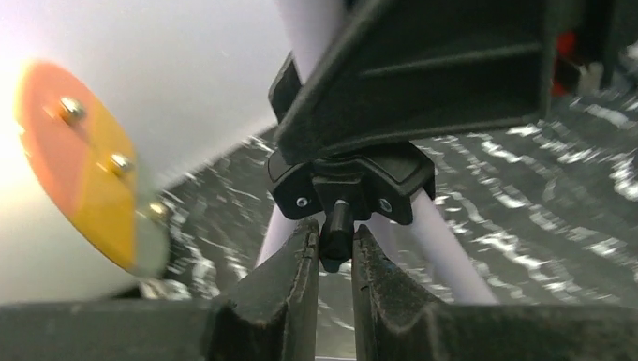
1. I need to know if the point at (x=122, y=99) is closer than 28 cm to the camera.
No.
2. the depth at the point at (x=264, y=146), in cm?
62.9 cm.
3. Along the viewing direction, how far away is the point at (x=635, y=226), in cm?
38.5 cm.
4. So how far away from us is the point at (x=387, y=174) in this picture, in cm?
12.9 cm.
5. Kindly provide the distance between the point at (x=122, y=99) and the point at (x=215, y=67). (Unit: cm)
13.3 cm.
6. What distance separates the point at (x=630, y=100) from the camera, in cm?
50.4 cm.
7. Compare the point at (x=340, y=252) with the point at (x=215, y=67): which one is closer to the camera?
The point at (x=340, y=252).
